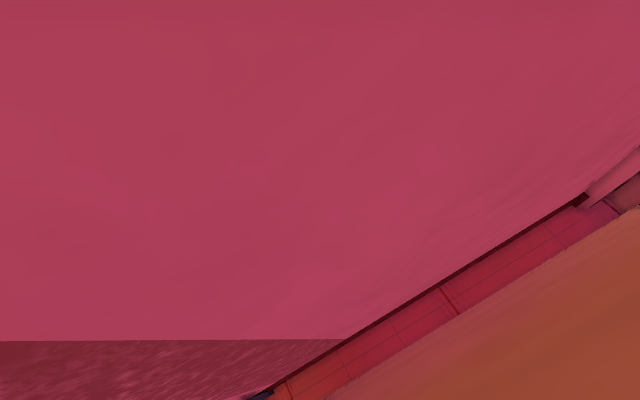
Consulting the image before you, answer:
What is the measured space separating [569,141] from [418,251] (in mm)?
527

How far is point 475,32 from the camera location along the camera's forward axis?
312 millimetres

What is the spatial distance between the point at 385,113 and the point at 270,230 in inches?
8.58

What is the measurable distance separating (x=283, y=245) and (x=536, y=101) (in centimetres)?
49.6

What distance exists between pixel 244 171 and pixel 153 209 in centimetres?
9.2

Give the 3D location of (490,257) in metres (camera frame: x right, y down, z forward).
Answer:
(1.297, 0.437, 2.314)

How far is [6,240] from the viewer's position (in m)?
0.239

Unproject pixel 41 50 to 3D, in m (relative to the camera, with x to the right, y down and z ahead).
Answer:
(-0.147, -0.079, 0.160)

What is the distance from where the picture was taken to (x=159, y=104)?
213mm

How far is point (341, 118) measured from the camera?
316 mm

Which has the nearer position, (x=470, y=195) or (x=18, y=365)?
(x=18, y=365)

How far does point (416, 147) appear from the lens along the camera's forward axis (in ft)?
1.458

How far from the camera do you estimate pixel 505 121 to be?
1.727 feet

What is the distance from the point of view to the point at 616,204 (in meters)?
2.232

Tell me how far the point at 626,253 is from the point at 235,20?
1.673 feet

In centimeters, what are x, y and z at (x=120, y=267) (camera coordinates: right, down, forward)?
(-21.8, 7.4, 33.2)

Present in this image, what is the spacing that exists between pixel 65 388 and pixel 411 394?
569 mm

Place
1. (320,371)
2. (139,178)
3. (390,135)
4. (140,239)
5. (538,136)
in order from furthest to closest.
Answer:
(320,371) > (538,136) > (390,135) > (140,239) > (139,178)

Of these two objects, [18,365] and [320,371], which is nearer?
[18,365]

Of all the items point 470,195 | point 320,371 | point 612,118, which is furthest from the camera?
point 320,371

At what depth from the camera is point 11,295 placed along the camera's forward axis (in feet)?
0.941

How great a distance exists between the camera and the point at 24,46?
156mm
